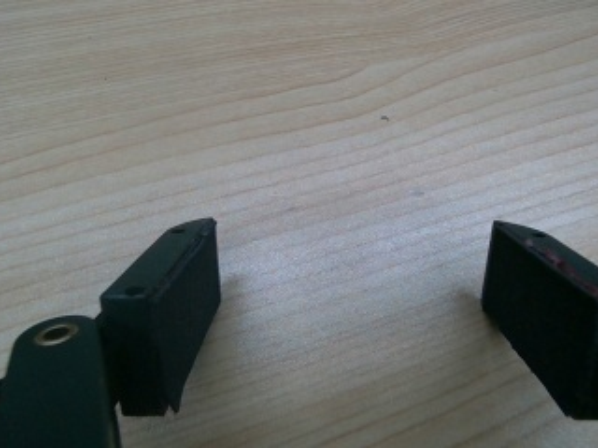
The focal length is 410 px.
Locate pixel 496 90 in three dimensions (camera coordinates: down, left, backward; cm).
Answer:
(-4.8, -7.0, -14.1)

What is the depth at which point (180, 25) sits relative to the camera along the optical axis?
0.534 feet

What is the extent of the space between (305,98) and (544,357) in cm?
10.6

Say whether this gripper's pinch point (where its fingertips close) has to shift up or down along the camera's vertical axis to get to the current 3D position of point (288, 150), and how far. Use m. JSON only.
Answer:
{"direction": "up", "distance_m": 0.031}

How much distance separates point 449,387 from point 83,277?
0.320 ft

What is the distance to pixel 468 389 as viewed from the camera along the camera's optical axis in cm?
9.3

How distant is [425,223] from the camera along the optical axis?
11.6 centimetres

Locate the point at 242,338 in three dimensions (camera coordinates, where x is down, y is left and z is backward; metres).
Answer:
(0.028, 0.014, -0.101)

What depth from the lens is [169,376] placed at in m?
0.067

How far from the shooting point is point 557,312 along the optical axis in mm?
68

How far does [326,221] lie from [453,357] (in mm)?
49

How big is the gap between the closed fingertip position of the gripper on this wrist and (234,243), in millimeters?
32

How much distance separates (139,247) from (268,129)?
0.180ft

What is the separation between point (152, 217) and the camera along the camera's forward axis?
0.119m

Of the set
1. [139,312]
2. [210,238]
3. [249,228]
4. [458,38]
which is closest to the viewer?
[139,312]

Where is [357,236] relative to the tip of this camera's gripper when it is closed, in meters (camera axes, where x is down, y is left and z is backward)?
(-0.004, -0.003, -0.001)

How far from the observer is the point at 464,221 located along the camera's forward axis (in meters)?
0.116

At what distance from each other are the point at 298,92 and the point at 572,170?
93 mm

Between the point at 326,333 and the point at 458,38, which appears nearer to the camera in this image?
the point at 326,333

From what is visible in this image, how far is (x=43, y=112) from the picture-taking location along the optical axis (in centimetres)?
14.0

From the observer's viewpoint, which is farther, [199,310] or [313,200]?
[313,200]

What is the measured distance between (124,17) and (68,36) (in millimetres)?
22

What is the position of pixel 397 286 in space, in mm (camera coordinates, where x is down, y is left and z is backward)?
(17, -26, -107)

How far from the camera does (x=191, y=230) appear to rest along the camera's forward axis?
0.085 m

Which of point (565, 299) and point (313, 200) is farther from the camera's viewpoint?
point (313, 200)

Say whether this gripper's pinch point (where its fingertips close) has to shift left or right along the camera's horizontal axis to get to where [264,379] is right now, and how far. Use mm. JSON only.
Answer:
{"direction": "left", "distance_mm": 22}

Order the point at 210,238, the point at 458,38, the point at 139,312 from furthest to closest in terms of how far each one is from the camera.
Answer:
the point at 458,38, the point at 210,238, the point at 139,312
